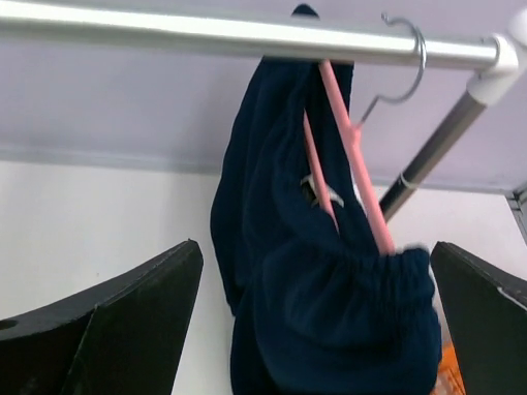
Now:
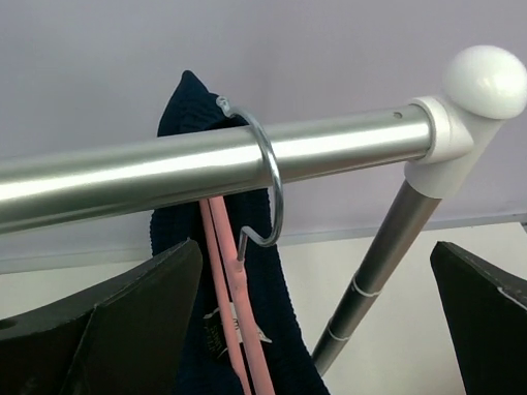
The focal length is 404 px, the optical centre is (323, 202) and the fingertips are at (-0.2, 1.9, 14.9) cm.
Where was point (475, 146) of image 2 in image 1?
[517, 69]
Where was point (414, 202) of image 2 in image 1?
[467, 108]
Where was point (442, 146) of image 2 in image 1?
[502, 62]
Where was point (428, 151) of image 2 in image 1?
[491, 66]
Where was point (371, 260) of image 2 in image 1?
[419, 158]
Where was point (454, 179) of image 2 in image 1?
[497, 93]
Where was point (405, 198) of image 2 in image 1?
[462, 104]
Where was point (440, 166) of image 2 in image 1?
[493, 80]
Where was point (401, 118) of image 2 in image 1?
[482, 43]
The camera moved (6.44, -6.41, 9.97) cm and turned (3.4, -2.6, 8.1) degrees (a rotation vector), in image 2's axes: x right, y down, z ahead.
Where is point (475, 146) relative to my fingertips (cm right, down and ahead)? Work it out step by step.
Same point in image 1: (517, 69)
Lens distortion: small
With the camera's turn undone = (517, 69) rotated by (-3.4, 2.6, -8.1) degrees = (517, 65)
Shift in y = 65 - 146 = -81 px
Pixels from centre = 65 - 202 = -137 px
Depth = (focal length × move down - pixels from centre × move ahead) / shift = (404 × (-6.41) - (-137) × 9.97) / (-81) = (-2589.64 - (-1365.89)) / (-81) = -1223.75 / (-81) = 15.1 cm
Right of the camera = (x - centre x) × depth / focal length = (475 - 323) × 15.1 / 404 = 5.7 cm
Down from the camera = (y - centre y) × depth / focal length = (146 - 202) × 15.1 / 404 = -2.1 cm
Offset = (right, down, depth) - fingertips = (5.7, -2.1, 15.1) - (-0.2, 1.9, 14.9) = (5.9, -4.0, 0.2) cm
Between the fingers? no
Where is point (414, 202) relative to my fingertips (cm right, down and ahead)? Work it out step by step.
Same point in image 1: (467, 108)
Lens distortion: small
With the camera's turn undone = (467, 108) rotated by (-3.4, 2.6, -8.1) degrees = (473, 111)
Shift in y = 111 - 202 = -91 px
Pixels from centre = 111 - 202 = -91 px
Depth = (focal length × move down - pixels from centre × move ahead) / shift = (404 × (-6.41) - (-91) × 9.97) / (-91) = (-2589.64 - (-907.27)) / (-91) = -1682.37 / (-91) = 18.5 cm
Right of the camera = (x - centre x) × depth / focal length = (414 - 323) × 18.5 / 404 = 4.2 cm
Down from the camera = (y - centre y) × depth / focal length = (202 - 202) × 18.5 / 404 = 0.0 cm
Offset = (right, down, depth) - fingertips = (4.2, 0.0, 18.5) - (-0.2, 1.9, 14.9) = (4.4, -1.9, 3.6) cm
Between the fingers? no
